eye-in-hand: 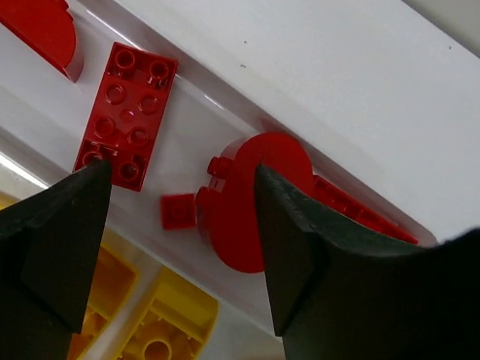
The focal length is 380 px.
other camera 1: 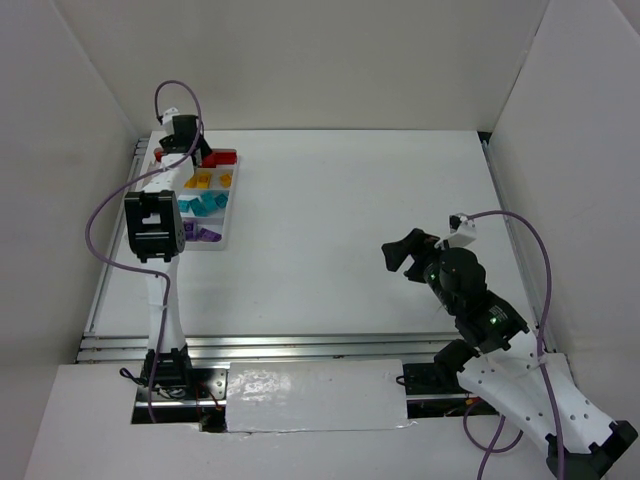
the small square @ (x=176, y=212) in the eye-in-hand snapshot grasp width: 1.7 centimetres
